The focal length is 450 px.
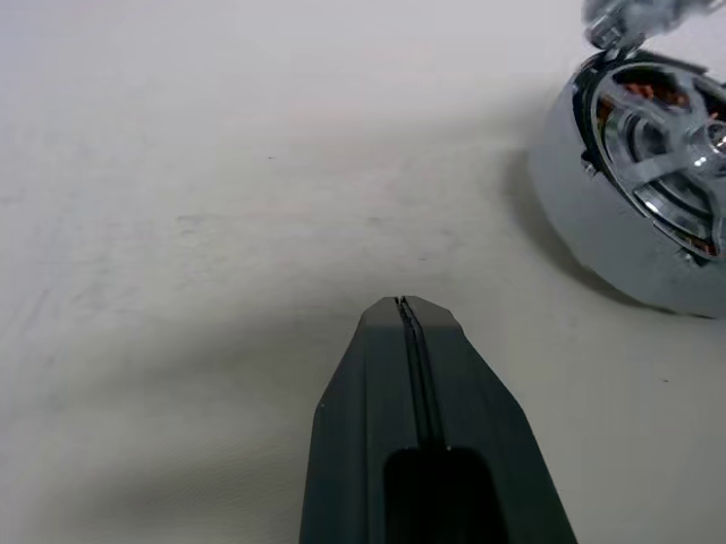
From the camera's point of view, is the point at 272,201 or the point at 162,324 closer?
the point at 162,324

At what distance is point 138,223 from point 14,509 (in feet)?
0.29

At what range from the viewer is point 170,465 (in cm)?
10.2

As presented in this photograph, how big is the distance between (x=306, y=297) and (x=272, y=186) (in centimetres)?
5.5

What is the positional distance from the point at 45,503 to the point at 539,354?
0.12 metres

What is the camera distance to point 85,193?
164mm

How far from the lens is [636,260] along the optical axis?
123mm

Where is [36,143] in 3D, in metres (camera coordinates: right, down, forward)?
(-0.136, -0.053, 0.183)

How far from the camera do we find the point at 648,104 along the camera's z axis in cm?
14.5

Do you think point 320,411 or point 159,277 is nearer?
point 320,411

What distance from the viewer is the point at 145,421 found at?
0.11 metres

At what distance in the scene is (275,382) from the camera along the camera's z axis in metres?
0.12

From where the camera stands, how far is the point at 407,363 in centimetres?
6.9

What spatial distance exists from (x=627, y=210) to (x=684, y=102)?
6.2 centimetres

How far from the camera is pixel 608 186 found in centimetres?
12.0

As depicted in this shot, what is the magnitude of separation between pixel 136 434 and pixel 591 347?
12.1cm

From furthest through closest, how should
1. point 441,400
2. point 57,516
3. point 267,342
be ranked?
point 267,342 > point 57,516 > point 441,400

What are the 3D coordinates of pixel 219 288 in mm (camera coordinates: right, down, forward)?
(-44, 5, 136)

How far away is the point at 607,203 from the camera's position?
120mm

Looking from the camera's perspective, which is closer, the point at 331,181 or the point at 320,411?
the point at 320,411

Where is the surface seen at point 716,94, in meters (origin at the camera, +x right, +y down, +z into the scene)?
(0.122, -0.061, 0.151)

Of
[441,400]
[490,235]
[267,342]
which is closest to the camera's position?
[441,400]
